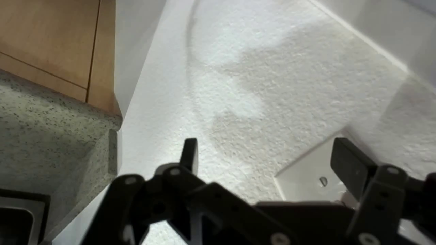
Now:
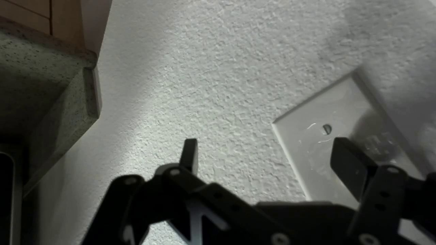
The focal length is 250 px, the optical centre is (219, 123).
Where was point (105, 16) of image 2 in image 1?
[133, 86]
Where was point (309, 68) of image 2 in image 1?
[305, 126]
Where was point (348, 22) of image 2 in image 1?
[335, 87]
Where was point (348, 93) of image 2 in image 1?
hidden
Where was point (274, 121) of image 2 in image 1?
[275, 175]
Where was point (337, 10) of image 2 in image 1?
[325, 77]
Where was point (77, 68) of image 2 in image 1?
[104, 130]
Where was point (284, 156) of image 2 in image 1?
hidden
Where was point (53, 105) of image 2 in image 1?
[78, 163]
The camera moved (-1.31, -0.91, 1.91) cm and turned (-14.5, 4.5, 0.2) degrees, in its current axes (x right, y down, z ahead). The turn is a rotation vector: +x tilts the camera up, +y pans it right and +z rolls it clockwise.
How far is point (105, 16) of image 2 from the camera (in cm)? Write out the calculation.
Same point in image 1: (133, 86)
Lens distortion: small
Corrected for the turn = (133, 86) rotated by (14.5, -4.5, -0.2) degrees = (103, 15)
Disparity in x = 103 − 105 = -2 px, too small to triangulate
Depth by eye ≈ 46.9 cm
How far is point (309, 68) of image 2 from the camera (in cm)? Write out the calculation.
Same point in image 1: (305, 126)
Lens distortion: small
Corrected for the turn = (305, 126) rotated by (14.5, -4.5, -0.2) degrees = (286, 62)
Disparity in x = 286 − 309 = -23 px
Pixels from centre = 286 − 219 = 67 px
Depth = (focal length × move right − pixels from centre × move ahead) / disparity = (250 × (-1.31) − 67 × 1.91) / (-23) = (-327.5 − 127.97) / (-23) = -455.47 / (-23) = 19.8 cm
